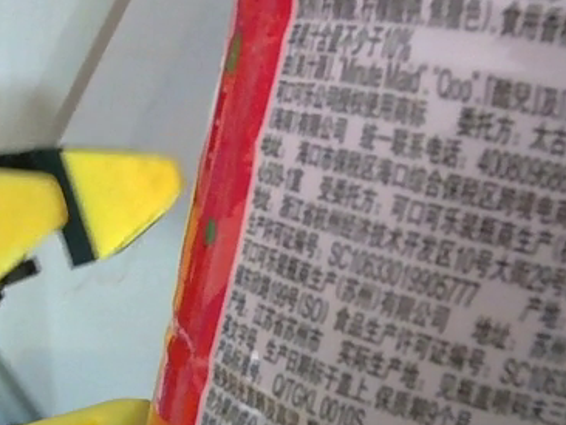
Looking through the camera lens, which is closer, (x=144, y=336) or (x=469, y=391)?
(x=469, y=391)

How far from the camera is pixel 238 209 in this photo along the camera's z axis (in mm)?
65

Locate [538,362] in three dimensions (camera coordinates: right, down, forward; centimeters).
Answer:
(2.2, 1.3, 5.2)

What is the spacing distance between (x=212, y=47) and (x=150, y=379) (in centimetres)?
30.8

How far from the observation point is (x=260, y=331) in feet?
0.202

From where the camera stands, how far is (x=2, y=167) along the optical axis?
29.0 centimetres

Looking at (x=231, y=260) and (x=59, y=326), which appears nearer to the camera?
(x=231, y=260)

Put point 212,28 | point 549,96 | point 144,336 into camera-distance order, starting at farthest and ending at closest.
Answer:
1. point 212,28
2. point 144,336
3. point 549,96

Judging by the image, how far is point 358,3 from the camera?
5.9cm

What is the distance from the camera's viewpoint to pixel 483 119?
0.052 meters

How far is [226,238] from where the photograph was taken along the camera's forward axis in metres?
0.067

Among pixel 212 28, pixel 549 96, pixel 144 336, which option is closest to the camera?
pixel 549 96

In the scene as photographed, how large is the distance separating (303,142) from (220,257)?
0.053ft

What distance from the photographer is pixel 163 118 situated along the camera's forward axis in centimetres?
60.1

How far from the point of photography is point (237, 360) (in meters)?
0.063

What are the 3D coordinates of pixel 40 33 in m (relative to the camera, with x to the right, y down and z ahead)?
(-0.270, -0.201, 0.699)

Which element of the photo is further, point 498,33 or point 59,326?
point 59,326

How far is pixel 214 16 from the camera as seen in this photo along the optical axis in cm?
59.4

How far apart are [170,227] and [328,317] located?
507 millimetres

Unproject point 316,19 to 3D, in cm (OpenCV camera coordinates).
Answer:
(0.3, -2.0, 6.2)

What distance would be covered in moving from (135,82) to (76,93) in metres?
0.123

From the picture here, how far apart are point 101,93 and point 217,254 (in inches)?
25.75
